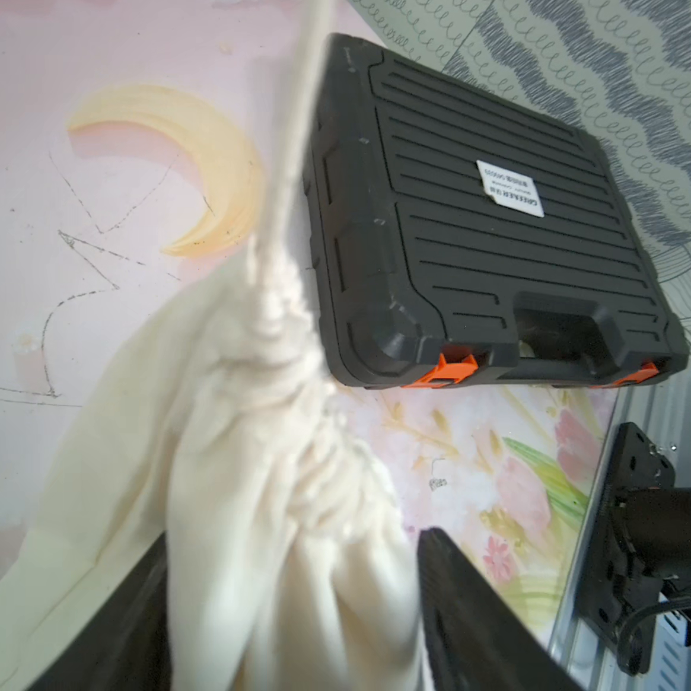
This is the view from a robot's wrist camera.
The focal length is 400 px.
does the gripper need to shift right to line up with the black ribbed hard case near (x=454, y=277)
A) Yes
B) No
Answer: A) Yes
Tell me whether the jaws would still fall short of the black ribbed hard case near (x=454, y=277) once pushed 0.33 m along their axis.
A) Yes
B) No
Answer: B) No
